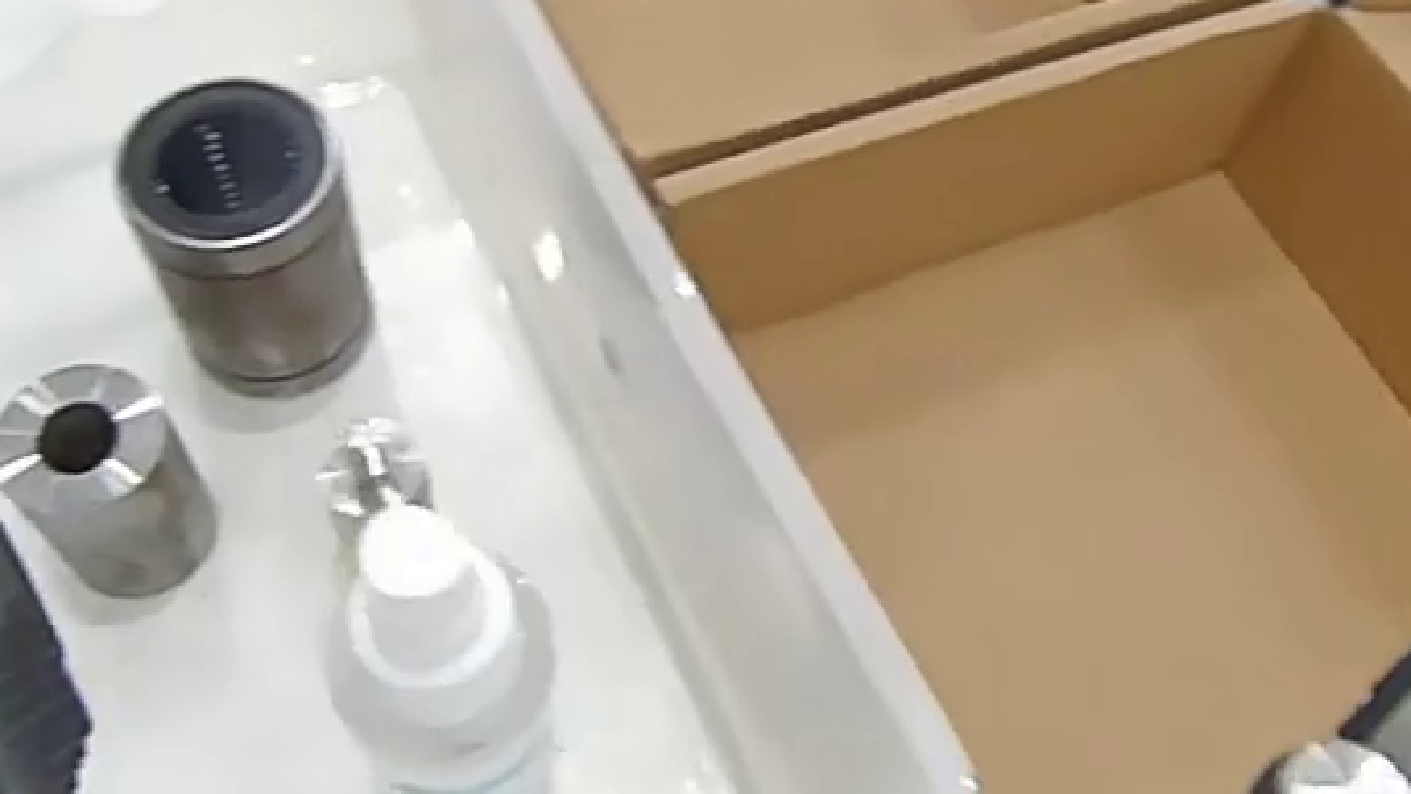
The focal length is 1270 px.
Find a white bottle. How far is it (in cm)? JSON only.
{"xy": [439, 647], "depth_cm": 19.9}
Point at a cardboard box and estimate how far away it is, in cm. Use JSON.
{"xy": [1164, 365], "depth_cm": 36.7}
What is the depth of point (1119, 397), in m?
0.361
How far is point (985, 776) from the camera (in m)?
0.305
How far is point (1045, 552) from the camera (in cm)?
33.6
